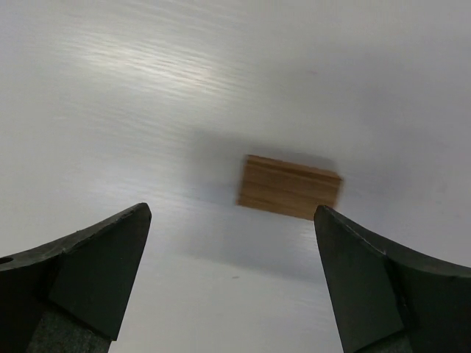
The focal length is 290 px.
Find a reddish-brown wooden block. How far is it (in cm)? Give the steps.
Location: (290, 189)
Opposite edges: (242, 179), (336, 199)
Apparent size = √((336 - 242)² + (199 - 179)²) = 96 px
Physical size ≈ 5.7 cm
Depth = focal length · physical size / apparent size = 290 · 5.7 / 96 = 17.2 cm
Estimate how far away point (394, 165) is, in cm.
17.8
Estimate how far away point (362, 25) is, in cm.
15.7
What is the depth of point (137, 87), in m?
0.175
